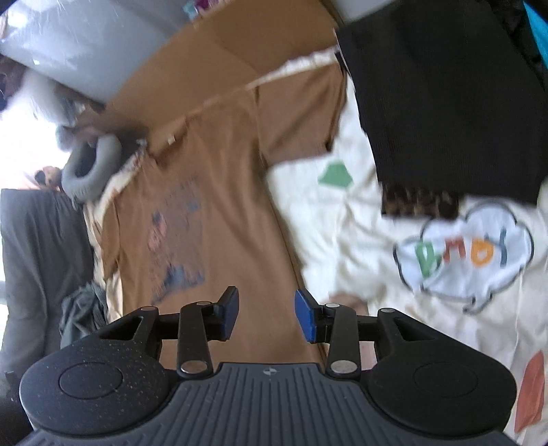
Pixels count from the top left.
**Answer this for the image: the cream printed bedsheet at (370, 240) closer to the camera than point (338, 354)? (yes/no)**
no

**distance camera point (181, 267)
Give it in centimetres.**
47.9 cm

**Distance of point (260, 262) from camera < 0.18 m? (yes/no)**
no

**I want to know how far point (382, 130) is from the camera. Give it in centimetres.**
24.4 cm

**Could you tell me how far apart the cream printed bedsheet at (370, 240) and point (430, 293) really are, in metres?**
0.096 m

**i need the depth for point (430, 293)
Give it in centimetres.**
23.6 cm

